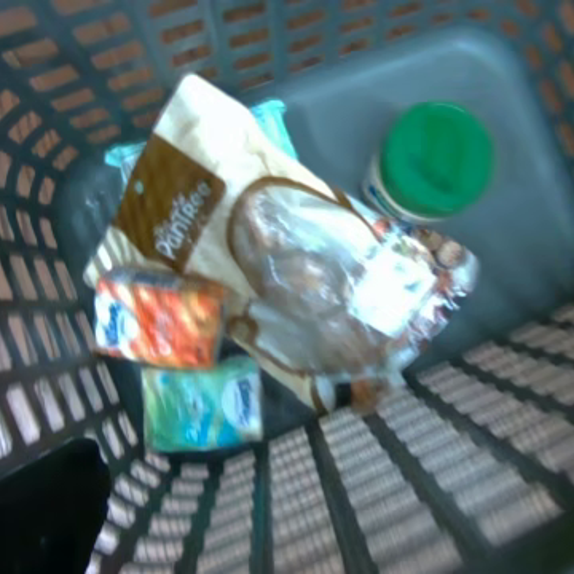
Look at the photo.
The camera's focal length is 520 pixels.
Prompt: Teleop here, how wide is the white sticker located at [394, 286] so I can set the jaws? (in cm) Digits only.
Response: 4.1

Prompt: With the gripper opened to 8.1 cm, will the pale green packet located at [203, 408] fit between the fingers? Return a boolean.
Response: True

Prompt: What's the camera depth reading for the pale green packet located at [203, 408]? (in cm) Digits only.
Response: 33.3

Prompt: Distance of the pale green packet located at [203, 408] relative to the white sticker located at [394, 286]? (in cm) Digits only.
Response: 14.7

